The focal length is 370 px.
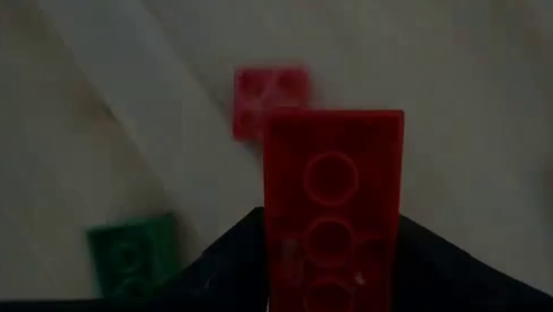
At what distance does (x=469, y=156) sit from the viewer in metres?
0.159

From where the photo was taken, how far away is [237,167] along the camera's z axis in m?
0.176

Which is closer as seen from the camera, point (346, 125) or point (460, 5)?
point (346, 125)

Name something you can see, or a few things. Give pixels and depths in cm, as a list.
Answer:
- green brick (133,253): 16.2 cm
- small red brick (271,97): 15.5 cm
- long red studded brick (331,214): 8.3 cm

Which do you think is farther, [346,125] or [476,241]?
[476,241]

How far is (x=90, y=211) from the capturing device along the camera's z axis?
18.9 centimetres

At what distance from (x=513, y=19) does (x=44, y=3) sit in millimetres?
222

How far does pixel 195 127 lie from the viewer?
178 mm

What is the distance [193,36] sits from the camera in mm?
176

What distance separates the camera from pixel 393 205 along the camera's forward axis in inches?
3.29

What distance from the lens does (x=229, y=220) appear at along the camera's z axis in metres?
0.178

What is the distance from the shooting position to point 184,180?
0.180m

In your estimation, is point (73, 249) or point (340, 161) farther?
point (73, 249)

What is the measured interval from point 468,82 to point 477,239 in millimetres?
70

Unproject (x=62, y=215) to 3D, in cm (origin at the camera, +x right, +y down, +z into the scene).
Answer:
(-11.0, 3.1, 19.2)

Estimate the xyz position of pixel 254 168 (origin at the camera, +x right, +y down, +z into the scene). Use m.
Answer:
(-0.010, 0.006, 0.174)

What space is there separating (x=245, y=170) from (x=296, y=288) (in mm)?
95

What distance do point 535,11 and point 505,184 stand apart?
75mm
